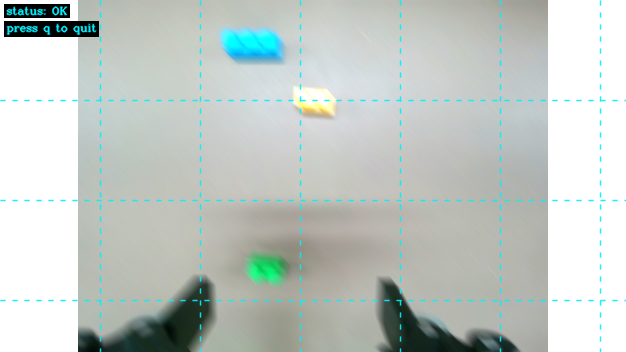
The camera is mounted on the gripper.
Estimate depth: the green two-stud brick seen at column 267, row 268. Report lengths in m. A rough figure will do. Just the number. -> 0.55
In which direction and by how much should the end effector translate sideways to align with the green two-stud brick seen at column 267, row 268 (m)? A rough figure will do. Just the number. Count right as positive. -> -0.08
